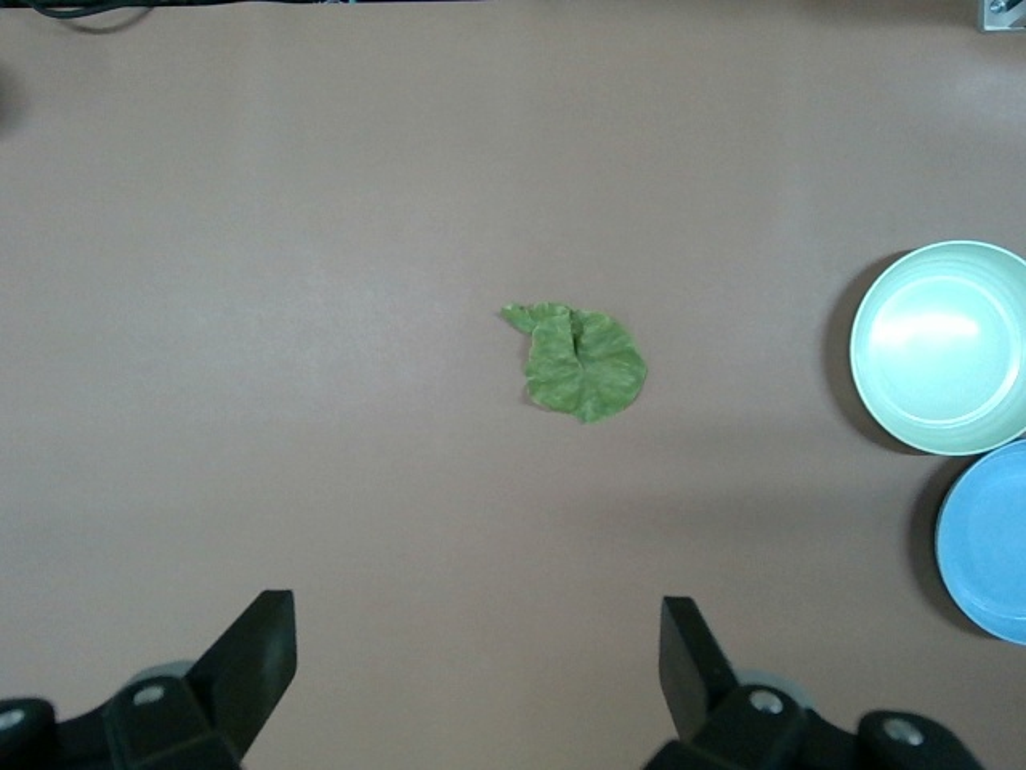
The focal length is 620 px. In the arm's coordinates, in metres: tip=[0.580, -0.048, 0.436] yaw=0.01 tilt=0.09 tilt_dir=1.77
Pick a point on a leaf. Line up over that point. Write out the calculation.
Leaf: at (585, 369)
Spot straight below the gripper: (516, 456)
Gap right in the image ≈ 0.067 m
Gap up in the image ≈ 0.082 m
Image right, in the arm's axes = (cos(yaw), sin(yaw)) = (cos(0.01), sin(0.01)) = (1.000, 0.010)
Image up, in the arm's axes = (-sin(yaw), cos(yaw)) = (-0.010, 1.000)
Move = gap right * image right + gap up * image up = 0.067 * (1.000, 0.010) + 0.082 * (-0.010, 1.000) = (0.066, 0.083) m
New position = tip + move = (0.580, -0.048) + (0.066, 0.083) = (0.646, 0.035) m
Length of the move = sqrt(0.066^2 + 0.083^2) = 0.106 m
Already lined up (within 0.02 m)? 0.106 >= 0.02, so no
